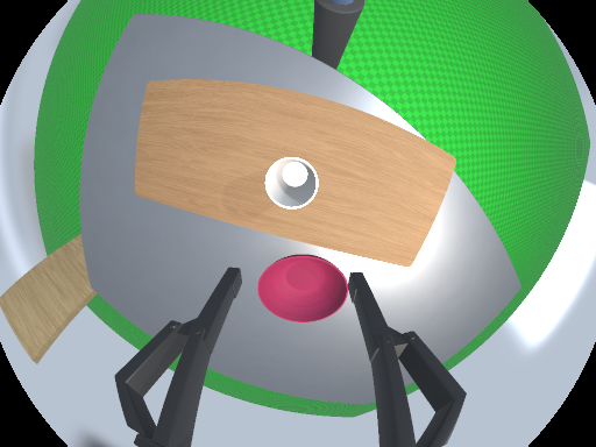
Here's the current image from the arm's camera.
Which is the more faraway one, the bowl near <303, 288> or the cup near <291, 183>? I'd go with the bowl.
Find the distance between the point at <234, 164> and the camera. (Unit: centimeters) Looks like 32.8cm.
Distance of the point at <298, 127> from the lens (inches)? Depth: 11.8in.
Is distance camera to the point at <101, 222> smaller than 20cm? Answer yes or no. No.
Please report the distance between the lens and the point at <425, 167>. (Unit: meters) The point at <425, 167> sits about 0.311m away.
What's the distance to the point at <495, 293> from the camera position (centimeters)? About 44.4cm from the camera.
